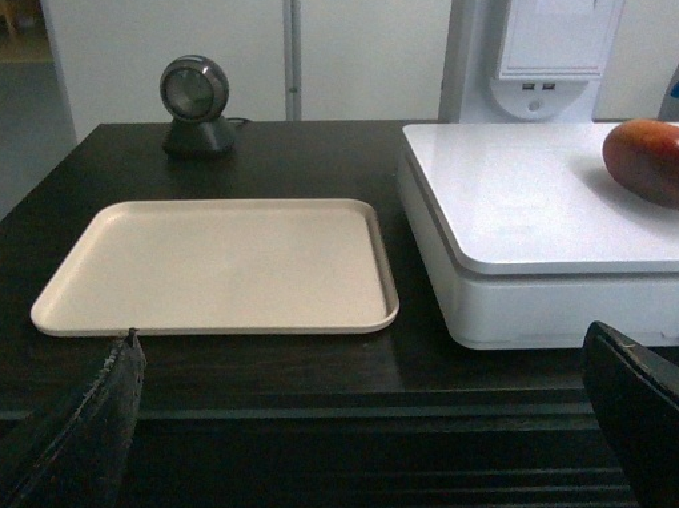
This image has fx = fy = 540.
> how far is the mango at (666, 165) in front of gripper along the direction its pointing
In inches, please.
11.1
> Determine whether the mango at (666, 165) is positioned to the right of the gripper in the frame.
Yes
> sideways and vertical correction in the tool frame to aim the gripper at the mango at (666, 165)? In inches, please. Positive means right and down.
[9.8, 3.3]
